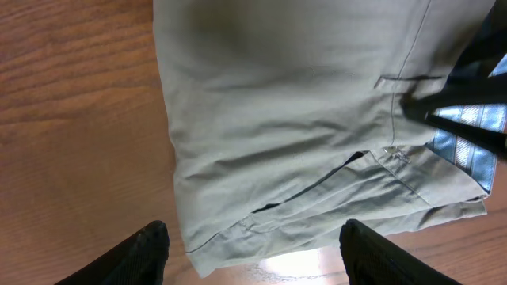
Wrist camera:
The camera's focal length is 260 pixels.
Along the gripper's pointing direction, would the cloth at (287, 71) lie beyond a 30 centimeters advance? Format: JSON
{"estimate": false}
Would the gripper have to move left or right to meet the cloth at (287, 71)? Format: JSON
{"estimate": "right"}
